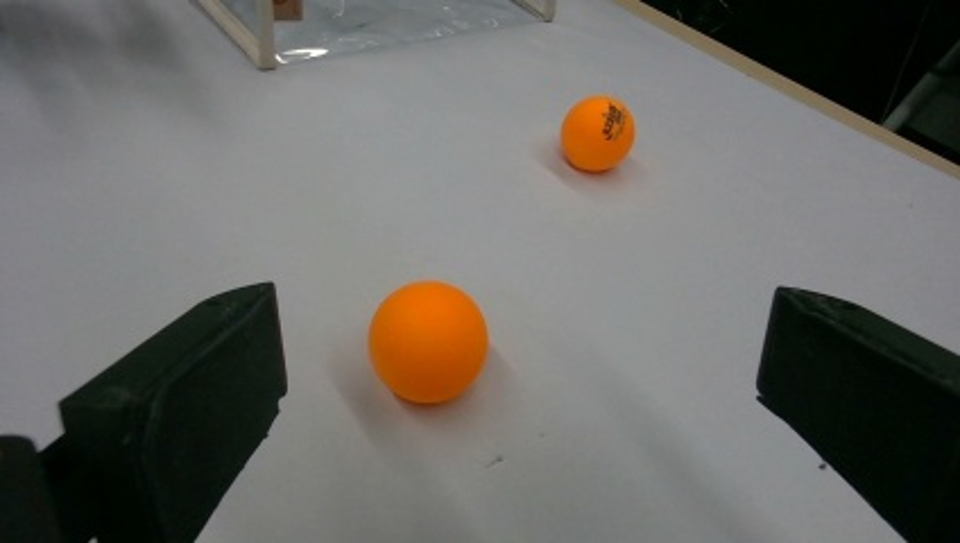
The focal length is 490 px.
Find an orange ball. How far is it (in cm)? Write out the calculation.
Pixel: (429, 340)
Edges: (429, 281), (429, 401)
Span in pixels = 401 - 281 = 120 px
Physical span: about 3.8 cm
Depth = focal length * physical span / span in pixels = 490 * 3.8 / 120 = 15.5 cm
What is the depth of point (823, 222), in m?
0.279
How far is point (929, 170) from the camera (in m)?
0.341
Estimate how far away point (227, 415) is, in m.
0.068
